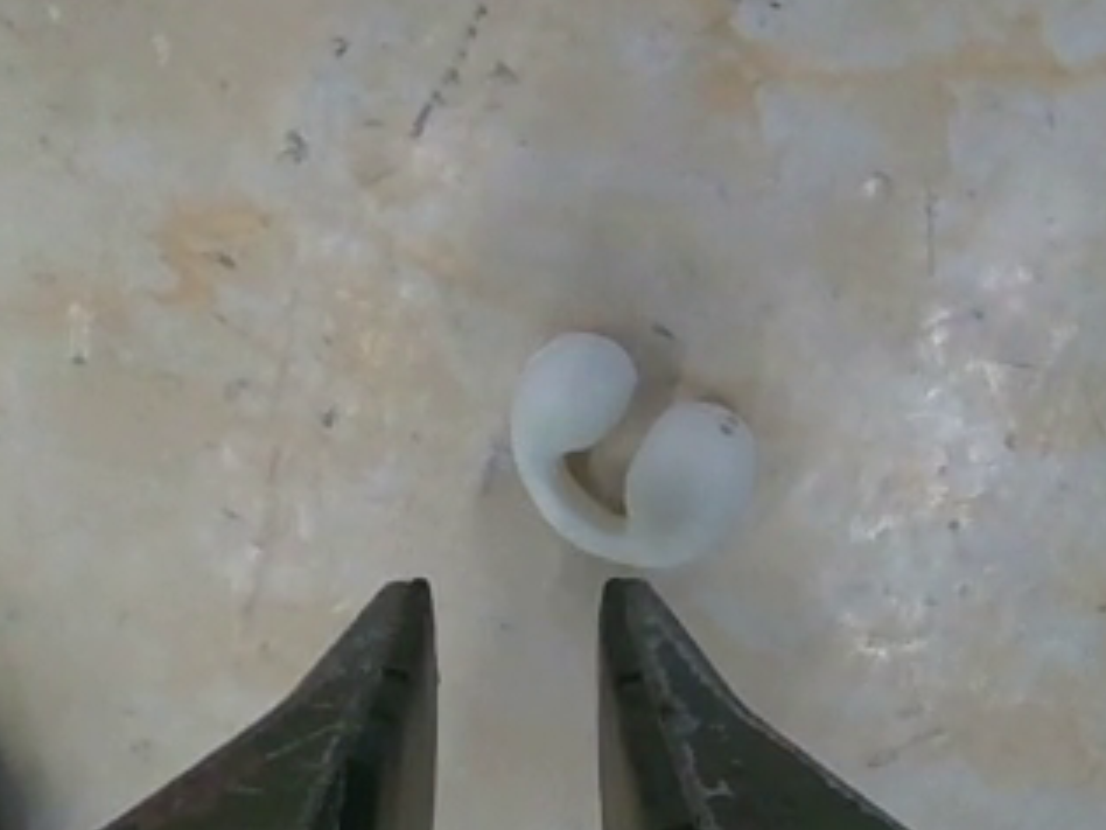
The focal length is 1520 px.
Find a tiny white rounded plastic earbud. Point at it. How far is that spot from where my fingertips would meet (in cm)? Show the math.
Where the fingertips would meet: pixel (516, 608), depth ≈ 14.9 cm
Tiny white rounded plastic earbud: pixel (694, 467), depth ≈ 17.1 cm
Forward = object depth - fingertip depth = 17.1 - 14.9 = 2.2 cm
Right of the fingertips ≈ 1.9 cm
Down from the fingertips ≈ -1.3 cm
Straight-line distance = √(forward² + right² + down²) = √(2.2² + 1.9² + (-1.3)²) = 3.2 cm
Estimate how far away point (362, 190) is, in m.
0.167
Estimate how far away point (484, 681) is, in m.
0.179
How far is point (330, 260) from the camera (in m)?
0.169
